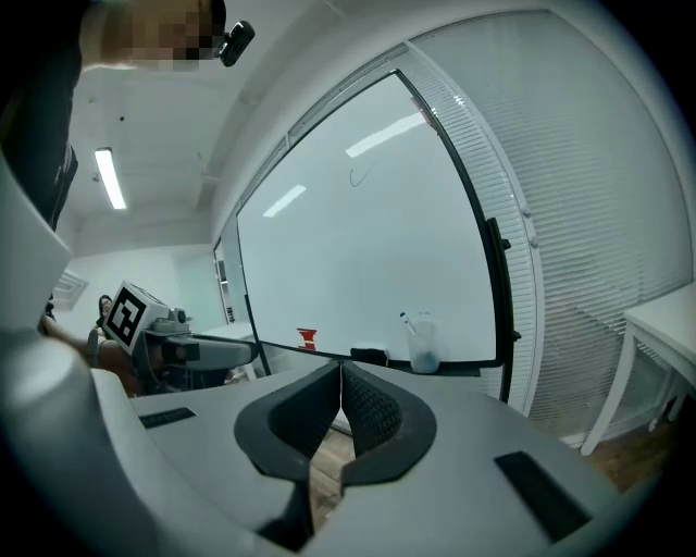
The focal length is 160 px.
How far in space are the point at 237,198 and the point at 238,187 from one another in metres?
0.148

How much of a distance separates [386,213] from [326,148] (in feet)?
1.188

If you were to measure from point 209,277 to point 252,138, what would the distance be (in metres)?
2.776

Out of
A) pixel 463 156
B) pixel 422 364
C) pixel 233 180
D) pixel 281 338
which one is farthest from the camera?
pixel 233 180

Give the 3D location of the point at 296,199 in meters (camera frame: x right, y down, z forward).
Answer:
(-0.208, -0.317, 0.621)

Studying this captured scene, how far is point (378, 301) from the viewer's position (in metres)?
0.460

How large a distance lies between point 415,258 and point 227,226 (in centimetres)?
283.9

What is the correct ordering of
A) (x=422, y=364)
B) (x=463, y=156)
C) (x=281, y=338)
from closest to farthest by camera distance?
(x=422, y=364) → (x=463, y=156) → (x=281, y=338)

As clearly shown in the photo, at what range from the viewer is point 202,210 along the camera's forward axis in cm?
280.4

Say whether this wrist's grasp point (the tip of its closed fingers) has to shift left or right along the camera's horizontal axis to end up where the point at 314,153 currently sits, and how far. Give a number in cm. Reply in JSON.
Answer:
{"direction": "left", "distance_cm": 11.9}

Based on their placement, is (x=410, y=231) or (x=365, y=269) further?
(x=365, y=269)

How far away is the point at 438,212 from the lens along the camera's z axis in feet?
1.134

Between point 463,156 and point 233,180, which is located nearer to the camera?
point 463,156

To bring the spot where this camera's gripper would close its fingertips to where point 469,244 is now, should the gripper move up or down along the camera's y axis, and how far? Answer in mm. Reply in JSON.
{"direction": "up", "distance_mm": 126}

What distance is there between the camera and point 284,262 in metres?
0.703

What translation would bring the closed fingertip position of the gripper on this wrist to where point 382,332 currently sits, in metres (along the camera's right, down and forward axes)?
(0.109, 0.109, 0.354)

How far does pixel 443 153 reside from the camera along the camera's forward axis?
0.314 metres

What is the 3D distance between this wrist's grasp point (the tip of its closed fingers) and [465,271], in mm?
358

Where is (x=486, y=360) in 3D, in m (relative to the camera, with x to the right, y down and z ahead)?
(0.334, 0.201, 0.298)

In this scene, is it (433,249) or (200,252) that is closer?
(433,249)

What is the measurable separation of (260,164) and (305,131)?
71.1 cm

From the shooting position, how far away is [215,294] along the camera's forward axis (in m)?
2.903

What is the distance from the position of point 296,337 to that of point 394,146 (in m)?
0.814

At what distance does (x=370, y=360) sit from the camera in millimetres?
459

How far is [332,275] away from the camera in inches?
21.65

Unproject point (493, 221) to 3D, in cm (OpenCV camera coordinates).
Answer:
(30.8, -11.7, 26.9)

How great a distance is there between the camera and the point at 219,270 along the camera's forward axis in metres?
3.008
